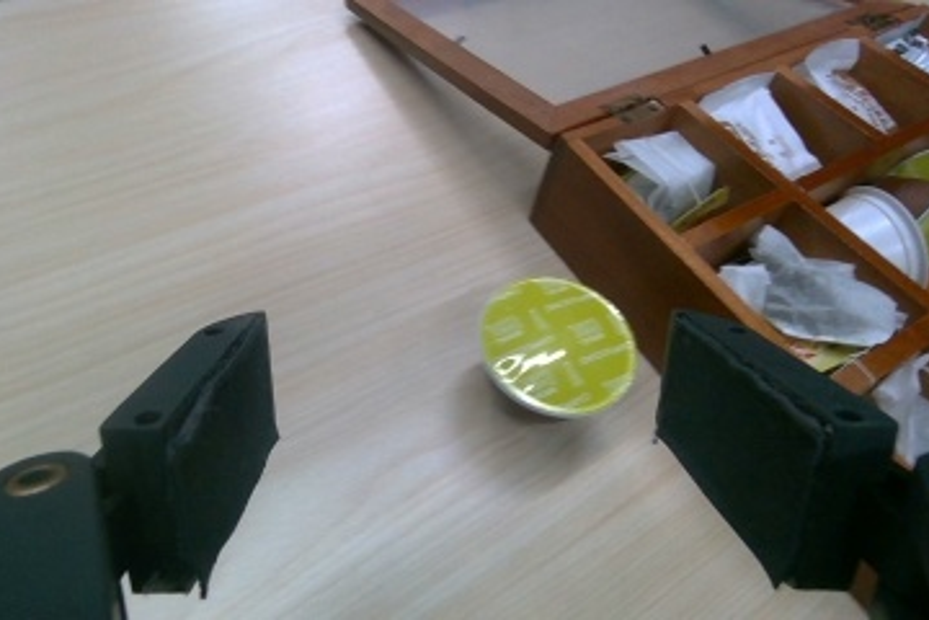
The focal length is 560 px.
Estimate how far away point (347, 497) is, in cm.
18.9
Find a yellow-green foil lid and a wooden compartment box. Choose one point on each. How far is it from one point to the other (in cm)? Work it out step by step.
Yellow-green foil lid: at (558, 347), depth ≈ 19.1 cm
Wooden compartment box: at (587, 205), depth ≈ 22.4 cm
Difference across the image ≈ 5.8 cm
Depth difference = 22.4 - 19.1 = 3.3 cm
Straight-line distance = √(difference across the image² + depth difference²) = √(5.8² + 3.3²) = 6.7 cm
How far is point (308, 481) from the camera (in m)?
0.190
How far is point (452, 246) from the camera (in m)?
0.252
